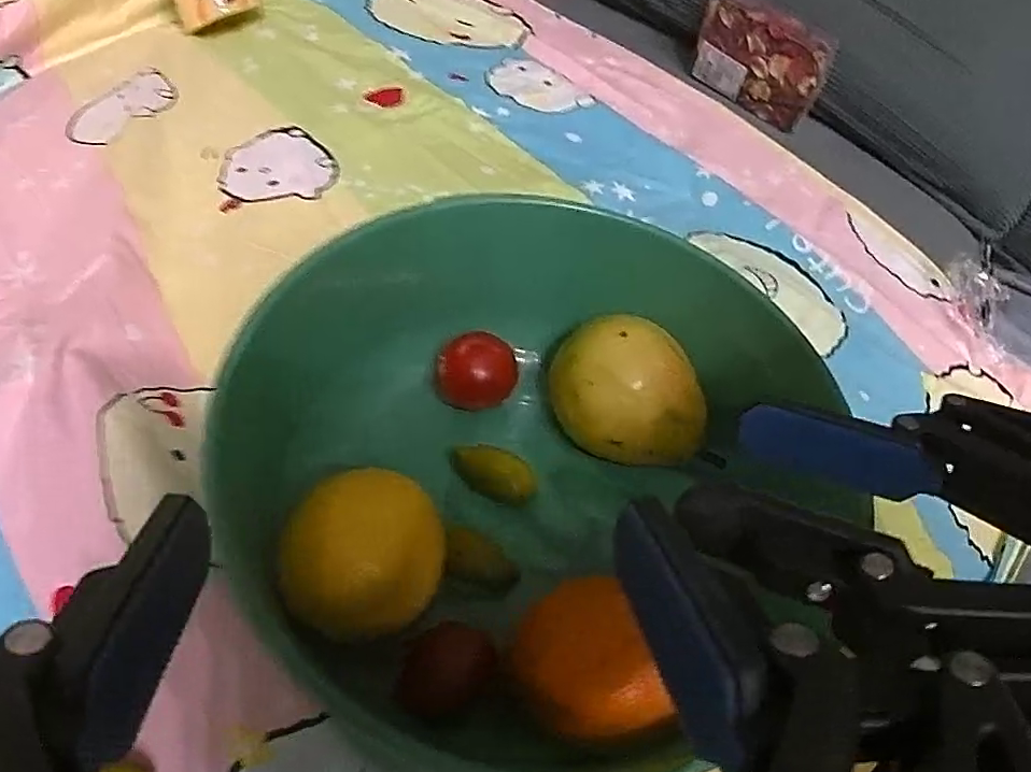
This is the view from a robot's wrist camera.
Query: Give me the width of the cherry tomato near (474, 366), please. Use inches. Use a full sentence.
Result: The width of the cherry tomato near (474, 366) is 1.3 inches.
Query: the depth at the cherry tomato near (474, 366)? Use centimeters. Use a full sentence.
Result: Measured from the camera, the cherry tomato near (474, 366) is 26.1 centimeters away.
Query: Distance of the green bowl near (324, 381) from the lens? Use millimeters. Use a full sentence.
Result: Looking through the camera, the green bowl near (324, 381) is about 236 millimeters away.
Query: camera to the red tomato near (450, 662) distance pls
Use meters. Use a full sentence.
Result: From the viewpoint of this photo, the red tomato near (450, 662) is 0.183 meters away.
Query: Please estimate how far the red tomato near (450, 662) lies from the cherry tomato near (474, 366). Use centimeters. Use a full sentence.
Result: Between the red tomato near (450, 662) and the cherry tomato near (474, 366), the distance is 11.8 centimeters.
